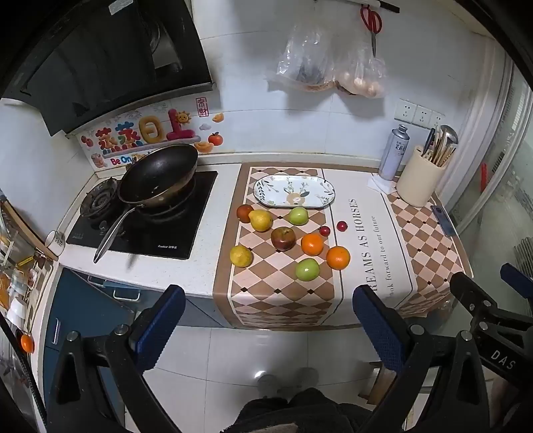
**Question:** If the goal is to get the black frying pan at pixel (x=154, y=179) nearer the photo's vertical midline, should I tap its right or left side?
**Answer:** left

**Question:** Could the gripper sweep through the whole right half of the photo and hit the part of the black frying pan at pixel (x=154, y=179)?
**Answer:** no

